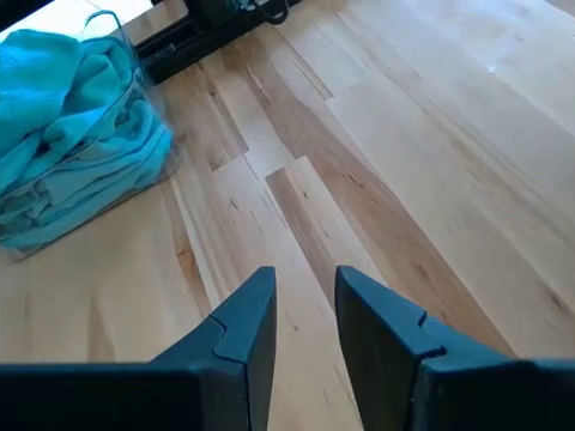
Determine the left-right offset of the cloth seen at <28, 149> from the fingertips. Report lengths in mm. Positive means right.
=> -220
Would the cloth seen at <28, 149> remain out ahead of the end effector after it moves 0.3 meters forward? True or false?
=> false
